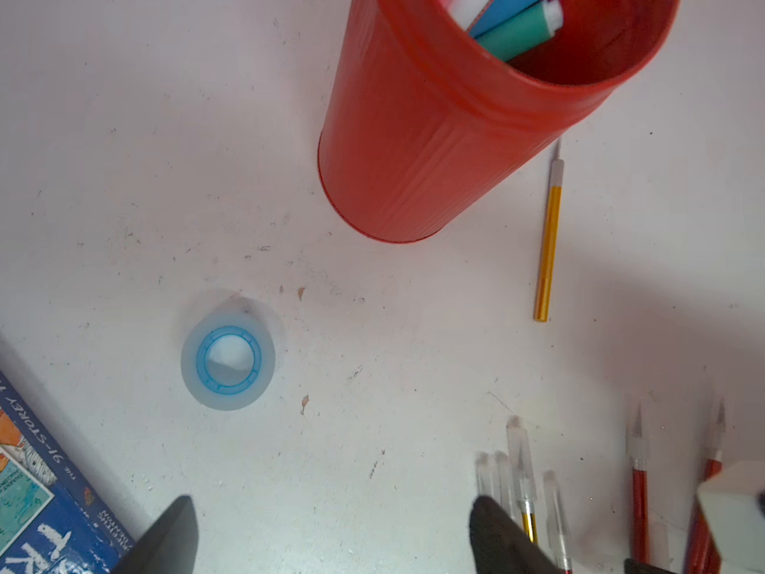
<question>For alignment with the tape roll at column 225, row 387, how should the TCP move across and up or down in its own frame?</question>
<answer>Left: 6 cm; down: 5 cm</answer>
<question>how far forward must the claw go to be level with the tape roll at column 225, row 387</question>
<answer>11 cm</answer>
